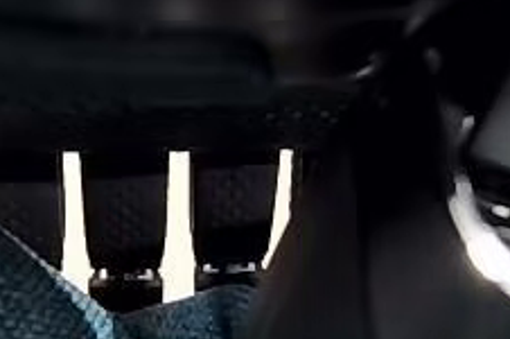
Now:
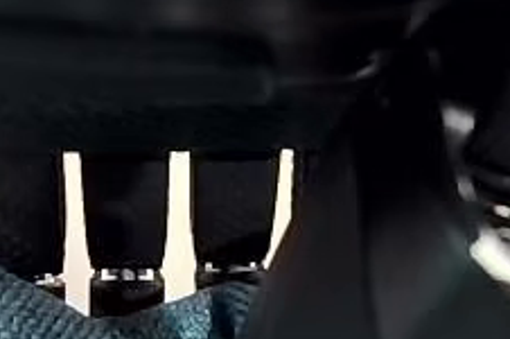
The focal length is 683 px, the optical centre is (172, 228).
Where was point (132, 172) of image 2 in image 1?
on the gripper
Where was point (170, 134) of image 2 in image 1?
on the gripper
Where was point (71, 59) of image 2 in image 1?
on the gripper
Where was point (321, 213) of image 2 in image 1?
on the gripper
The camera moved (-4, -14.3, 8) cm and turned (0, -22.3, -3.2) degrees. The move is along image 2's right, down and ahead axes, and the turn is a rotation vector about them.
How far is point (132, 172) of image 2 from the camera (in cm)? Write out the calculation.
Same point in image 1: it moves with the camera, so can't triangulate
Estimated depth: about 11.9 cm
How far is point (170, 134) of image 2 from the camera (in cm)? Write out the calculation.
Same point in image 1: it moves with the camera, so can't triangulate
Estimated depth: about 8.6 cm
